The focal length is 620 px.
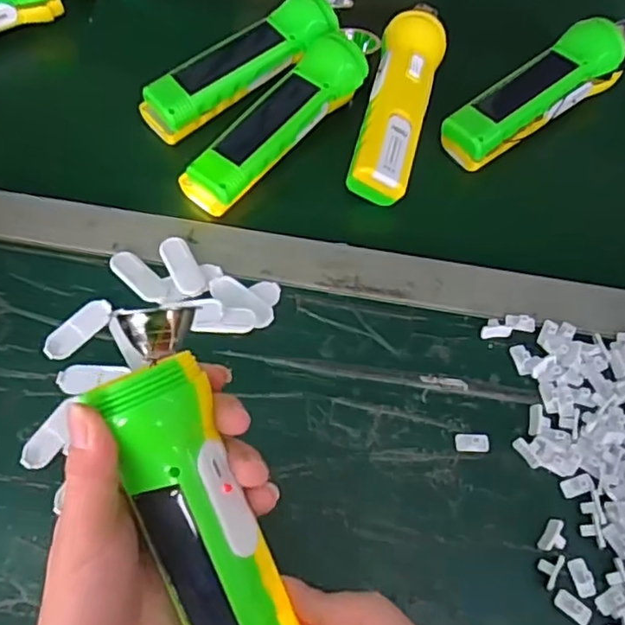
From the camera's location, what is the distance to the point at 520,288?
44.3 cm

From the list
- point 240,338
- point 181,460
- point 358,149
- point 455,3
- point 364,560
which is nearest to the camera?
point 181,460

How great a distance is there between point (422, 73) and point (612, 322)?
0.24 m

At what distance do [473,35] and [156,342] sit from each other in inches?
21.16

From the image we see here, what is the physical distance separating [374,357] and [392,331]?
23mm

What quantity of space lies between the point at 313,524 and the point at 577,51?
0.42m

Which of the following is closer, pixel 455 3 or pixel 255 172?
pixel 255 172

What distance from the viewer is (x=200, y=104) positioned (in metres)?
0.48

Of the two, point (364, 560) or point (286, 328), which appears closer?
point (364, 560)

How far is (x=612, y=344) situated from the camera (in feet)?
1.40

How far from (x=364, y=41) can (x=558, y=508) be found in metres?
0.39

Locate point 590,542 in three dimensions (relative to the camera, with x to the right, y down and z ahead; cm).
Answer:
(16.8, 13.9, 37.7)

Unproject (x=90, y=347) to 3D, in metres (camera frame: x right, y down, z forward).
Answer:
(-0.149, 0.024, 0.416)

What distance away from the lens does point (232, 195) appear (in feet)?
1.47

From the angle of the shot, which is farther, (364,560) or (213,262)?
(213,262)

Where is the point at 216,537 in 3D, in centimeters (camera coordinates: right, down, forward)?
(-3.8, 8.9, 24.5)

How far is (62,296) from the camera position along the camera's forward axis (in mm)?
429

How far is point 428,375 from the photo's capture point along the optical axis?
0.42m

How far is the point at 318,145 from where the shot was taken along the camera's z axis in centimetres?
50.5

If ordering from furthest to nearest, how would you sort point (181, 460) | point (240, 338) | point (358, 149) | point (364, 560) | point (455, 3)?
1. point (455, 3)
2. point (358, 149)
3. point (240, 338)
4. point (364, 560)
5. point (181, 460)

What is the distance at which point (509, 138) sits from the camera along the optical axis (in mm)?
491

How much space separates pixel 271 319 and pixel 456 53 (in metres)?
0.42

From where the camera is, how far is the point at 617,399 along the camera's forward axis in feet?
1.33
